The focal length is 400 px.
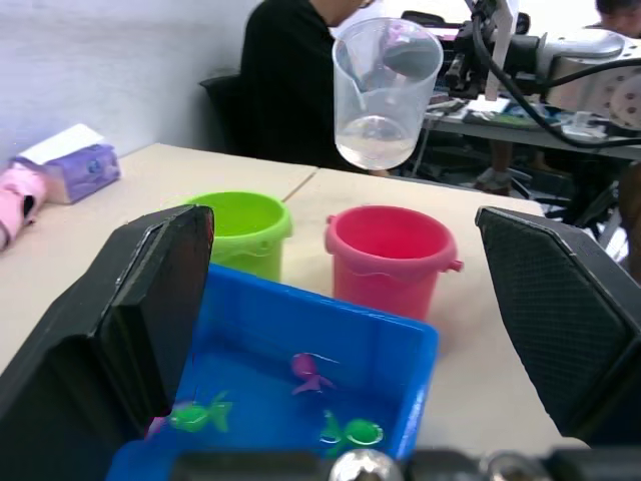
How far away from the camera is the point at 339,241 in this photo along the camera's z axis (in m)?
0.321

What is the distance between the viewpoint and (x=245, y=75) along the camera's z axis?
0.976 metres

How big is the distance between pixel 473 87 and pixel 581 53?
89mm

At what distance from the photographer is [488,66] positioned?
1.149 feet

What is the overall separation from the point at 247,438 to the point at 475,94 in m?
0.359

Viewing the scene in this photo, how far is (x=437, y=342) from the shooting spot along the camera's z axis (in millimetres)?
242

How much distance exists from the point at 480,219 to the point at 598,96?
0.339 meters

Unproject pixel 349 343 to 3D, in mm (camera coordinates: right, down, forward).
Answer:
(23, 75, 275)

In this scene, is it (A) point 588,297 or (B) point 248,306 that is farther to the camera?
(B) point 248,306

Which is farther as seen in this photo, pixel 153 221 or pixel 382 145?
pixel 382 145

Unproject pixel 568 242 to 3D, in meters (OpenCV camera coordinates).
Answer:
(0.046, 0.001, 0.070)

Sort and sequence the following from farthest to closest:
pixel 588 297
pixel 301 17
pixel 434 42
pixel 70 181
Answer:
pixel 301 17, pixel 70 181, pixel 434 42, pixel 588 297

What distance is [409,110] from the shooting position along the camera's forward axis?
1.172ft

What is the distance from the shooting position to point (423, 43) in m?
0.336

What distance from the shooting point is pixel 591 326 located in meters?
0.061

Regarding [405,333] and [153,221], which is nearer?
[153,221]

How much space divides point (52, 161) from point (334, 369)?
0.547 metres

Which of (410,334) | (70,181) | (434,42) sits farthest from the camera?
(70,181)

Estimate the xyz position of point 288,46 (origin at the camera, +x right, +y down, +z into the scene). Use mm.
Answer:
(-64, -436, 894)

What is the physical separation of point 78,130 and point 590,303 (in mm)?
781

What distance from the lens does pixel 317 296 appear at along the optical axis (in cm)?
27.7

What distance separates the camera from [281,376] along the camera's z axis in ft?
1.003

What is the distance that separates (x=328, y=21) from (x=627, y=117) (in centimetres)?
81.2
